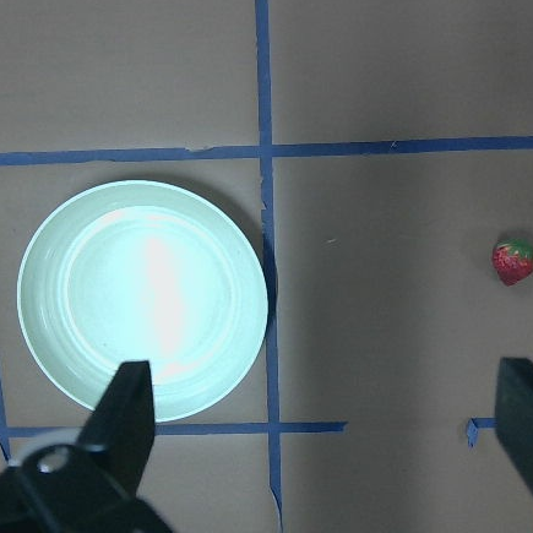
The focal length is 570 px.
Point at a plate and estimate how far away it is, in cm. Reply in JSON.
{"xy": [137, 270], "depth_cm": 46.2}
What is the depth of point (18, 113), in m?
0.443
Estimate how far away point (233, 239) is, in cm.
44.6
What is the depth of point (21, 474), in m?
0.096
